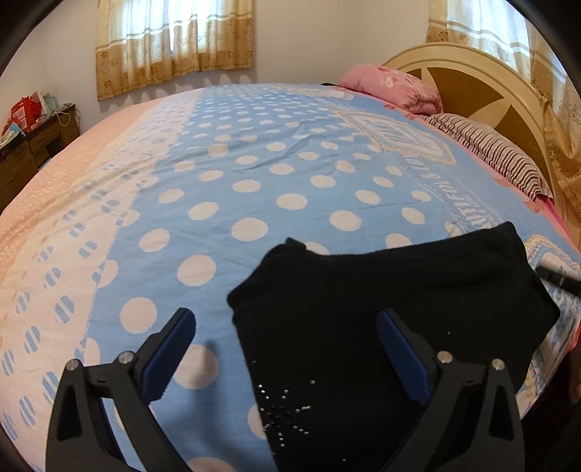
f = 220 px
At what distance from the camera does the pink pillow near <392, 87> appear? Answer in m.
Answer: Around 0.778 metres
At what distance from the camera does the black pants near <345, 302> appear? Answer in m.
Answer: Around 0.131 metres
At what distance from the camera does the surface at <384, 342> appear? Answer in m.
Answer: Around 0.101 metres
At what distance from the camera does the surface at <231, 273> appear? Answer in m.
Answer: Around 0.160 metres
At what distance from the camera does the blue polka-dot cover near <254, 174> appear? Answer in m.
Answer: Around 0.257 metres
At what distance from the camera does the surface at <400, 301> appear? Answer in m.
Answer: Around 0.131 metres
